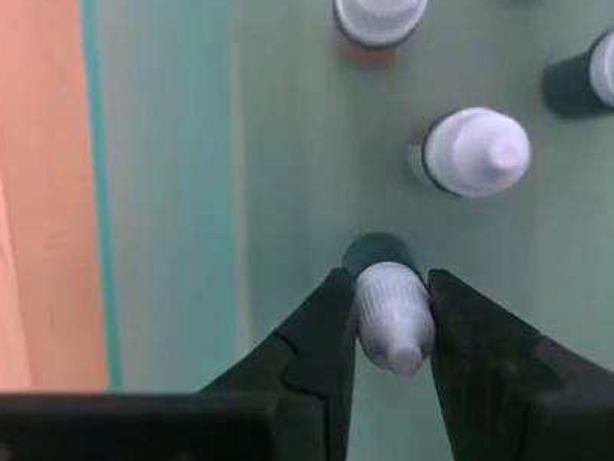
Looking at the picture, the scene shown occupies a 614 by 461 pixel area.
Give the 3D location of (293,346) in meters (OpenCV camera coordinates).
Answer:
(-0.002, 0.016, 0.071)

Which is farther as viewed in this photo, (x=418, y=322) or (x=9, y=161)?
(x=9, y=161)

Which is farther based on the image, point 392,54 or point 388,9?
point 392,54

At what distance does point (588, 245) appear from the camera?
0.12 m

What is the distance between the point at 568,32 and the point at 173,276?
0.12 metres

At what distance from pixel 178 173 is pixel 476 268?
8.1 centimetres

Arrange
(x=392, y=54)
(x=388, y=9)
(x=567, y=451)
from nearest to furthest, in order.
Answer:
(x=567, y=451) < (x=388, y=9) < (x=392, y=54)

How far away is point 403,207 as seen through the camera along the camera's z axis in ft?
0.41

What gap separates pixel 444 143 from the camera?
0.09 m

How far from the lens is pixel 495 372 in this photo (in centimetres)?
6.7

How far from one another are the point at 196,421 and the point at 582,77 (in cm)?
10.4

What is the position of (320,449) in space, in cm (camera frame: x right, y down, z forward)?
(0.2, 2.7, 6.1)

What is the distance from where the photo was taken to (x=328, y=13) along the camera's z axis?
0.12m

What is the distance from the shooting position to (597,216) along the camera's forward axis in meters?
0.12

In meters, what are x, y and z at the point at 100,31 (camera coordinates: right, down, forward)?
(-0.051, -0.049, 0.124)

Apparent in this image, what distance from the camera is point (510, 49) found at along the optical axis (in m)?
0.12

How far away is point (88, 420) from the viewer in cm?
3.5

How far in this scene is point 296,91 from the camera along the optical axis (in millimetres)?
124

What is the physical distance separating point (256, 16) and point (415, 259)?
7.3 cm

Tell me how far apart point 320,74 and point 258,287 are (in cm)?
5.7

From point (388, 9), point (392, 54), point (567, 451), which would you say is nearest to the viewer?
point (567, 451)

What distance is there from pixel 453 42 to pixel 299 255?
6.6 centimetres
